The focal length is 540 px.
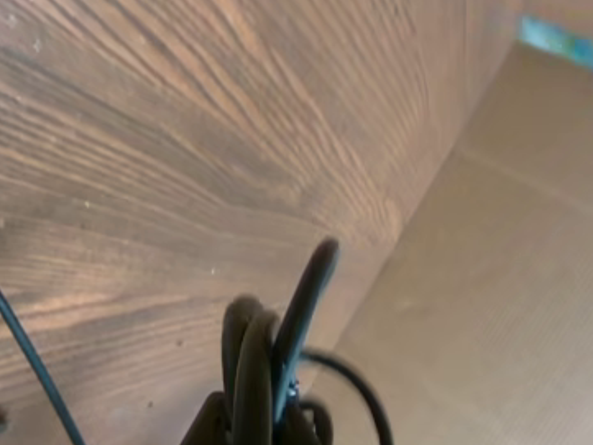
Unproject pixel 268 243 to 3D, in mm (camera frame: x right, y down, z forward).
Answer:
(-24, 18, 444)

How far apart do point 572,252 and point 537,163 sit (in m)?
0.156

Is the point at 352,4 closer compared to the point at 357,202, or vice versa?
the point at 352,4

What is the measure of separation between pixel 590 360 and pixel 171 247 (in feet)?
2.551

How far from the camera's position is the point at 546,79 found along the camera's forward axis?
0.931 m

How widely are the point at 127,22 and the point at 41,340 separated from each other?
0.516ft

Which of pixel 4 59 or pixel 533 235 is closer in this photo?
pixel 4 59

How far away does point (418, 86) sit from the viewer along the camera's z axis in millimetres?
581

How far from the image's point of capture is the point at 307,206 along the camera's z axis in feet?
1.581

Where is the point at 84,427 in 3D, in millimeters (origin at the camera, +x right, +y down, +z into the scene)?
(-137, 133, 334)

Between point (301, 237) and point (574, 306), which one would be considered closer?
point (301, 237)

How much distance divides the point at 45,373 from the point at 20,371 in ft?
0.064

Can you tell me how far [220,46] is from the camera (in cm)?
26.2

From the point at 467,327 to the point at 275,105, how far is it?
2.278 feet

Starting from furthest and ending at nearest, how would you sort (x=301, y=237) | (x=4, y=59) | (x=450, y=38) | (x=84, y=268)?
(x=450, y=38), (x=301, y=237), (x=84, y=268), (x=4, y=59)

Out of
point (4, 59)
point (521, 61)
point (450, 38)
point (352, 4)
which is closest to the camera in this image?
point (4, 59)

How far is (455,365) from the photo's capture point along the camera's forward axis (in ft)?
2.985

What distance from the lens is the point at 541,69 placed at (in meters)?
0.936

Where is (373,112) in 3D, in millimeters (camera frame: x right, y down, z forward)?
(70, -101, 500)

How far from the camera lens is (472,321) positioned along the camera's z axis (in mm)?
913

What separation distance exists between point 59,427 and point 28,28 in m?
0.239

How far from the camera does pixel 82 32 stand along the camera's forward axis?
0.620 feet

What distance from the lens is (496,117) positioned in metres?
0.948
